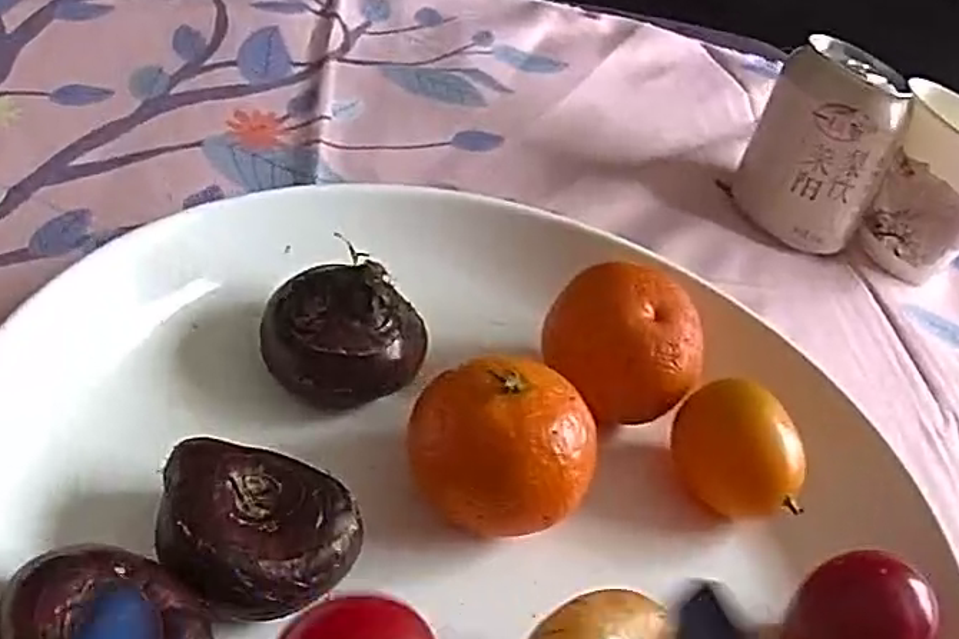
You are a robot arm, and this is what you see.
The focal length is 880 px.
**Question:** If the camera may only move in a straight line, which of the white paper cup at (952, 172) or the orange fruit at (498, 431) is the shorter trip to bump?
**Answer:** the orange fruit

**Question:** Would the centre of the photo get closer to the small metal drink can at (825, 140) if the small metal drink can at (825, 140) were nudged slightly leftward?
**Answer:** yes

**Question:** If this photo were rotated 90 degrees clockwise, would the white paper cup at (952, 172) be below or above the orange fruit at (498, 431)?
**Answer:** below

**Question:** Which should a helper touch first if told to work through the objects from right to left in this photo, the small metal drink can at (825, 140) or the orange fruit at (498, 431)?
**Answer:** the small metal drink can

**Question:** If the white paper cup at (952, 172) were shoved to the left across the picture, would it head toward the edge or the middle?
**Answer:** the middle

